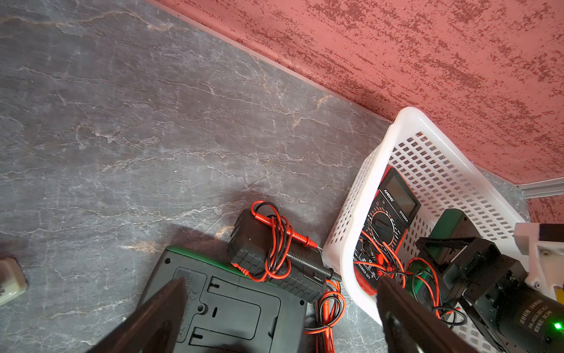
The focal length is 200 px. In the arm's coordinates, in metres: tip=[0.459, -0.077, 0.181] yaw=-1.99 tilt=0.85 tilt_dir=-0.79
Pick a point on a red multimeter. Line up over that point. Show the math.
Red multimeter: at (394, 207)
Where the gripper would land: (236, 264)
Error right in the image ~ 0.245 m
Error up in the image ~ 0.067 m
Image right, in the arm's axes = (cos(yaw), sin(yaw)) = (cos(-1.99), sin(-1.99)) = (-0.407, -0.913)
Image up, in the arm's axes = (-sin(yaw), cos(yaw)) = (0.913, -0.407)
Move = error right * image right + error up * image up = 0.245 * (-0.407, -0.913) + 0.067 * (0.913, -0.407) = (-0.039, -0.251) m
New position = tip + move = (0.459, -0.077) + (-0.039, -0.251) = (0.420, -0.328) m
Distance to move = sqrt((-0.039)**2 + (-0.251)**2) = 0.254 m
Lined up before moving (within 0.02 m)? 0.254 >= 0.02, so no
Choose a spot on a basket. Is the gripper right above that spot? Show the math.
Basket: at (445, 180)
Where the gripper would land: (236, 264)
Error right in the image ~ 0.332 m
Error up in the image ~ 0.108 m
Image right, in the arm's axes = (cos(yaw), sin(yaw)) = (cos(-1.99), sin(-1.99)) = (-0.407, -0.913)
Image up, in the arm's axes = (-sin(yaw), cos(yaw)) = (0.913, -0.407)
Move = error right * image right + error up * image up = 0.332 * (-0.407, -0.913) + 0.108 * (0.913, -0.407) = (-0.037, -0.347) m
New position = tip + move = (0.459, -0.077) + (-0.037, -0.347) = (0.422, -0.424) m
Distance to move = sqrt((-0.037)**2 + (-0.347)**2) = 0.349 m
Lined up (within 0.02 m)? 0.349 >= 0.02, so no
